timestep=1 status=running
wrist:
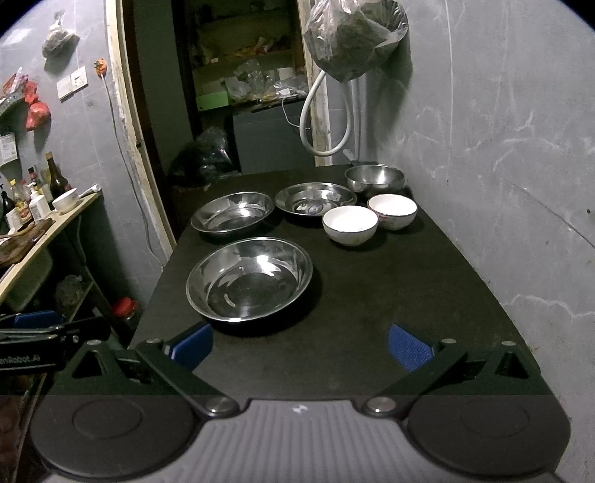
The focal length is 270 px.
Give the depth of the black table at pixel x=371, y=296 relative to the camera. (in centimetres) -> 33.4 centimetres
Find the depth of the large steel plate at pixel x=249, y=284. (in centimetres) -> 36.6 centimetres
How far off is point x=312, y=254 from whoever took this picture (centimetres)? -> 41.9 centimetres
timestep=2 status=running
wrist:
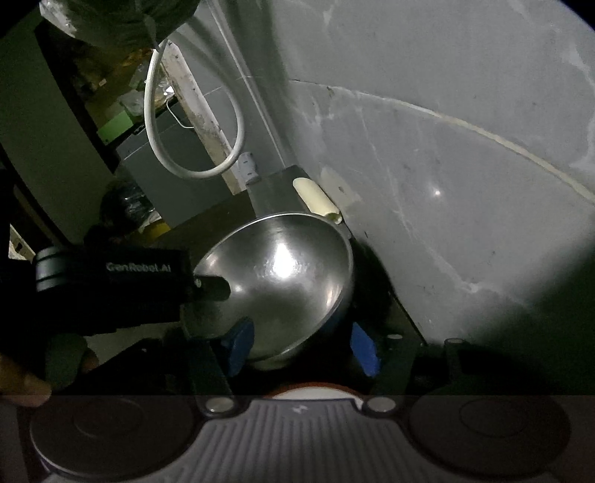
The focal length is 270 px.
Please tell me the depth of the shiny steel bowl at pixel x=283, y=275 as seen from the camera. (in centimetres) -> 20.3 centimetres
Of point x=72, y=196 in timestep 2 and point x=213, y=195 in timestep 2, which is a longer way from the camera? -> point x=72, y=196 in timestep 2
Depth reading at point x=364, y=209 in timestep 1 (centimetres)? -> 44.3 centimetres
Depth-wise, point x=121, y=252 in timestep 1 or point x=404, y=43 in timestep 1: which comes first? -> point x=404, y=43 in timestep 1
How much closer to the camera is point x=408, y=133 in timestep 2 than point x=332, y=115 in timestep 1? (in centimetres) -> 81.2 centimetres
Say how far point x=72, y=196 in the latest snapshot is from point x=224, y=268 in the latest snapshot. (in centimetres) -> 174.9 centimetres
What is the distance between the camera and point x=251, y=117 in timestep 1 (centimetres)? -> 121.4 centimetres
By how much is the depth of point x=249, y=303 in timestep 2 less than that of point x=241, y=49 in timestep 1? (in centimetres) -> 146.2 centimetres
